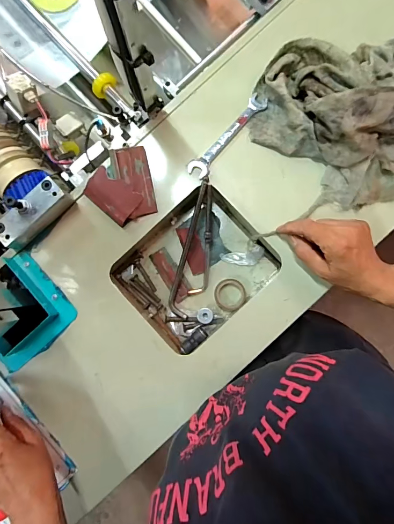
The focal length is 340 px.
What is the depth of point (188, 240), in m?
0.466
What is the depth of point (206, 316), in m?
0.483
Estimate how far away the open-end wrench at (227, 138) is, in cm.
45.6
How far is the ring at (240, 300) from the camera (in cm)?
49.1
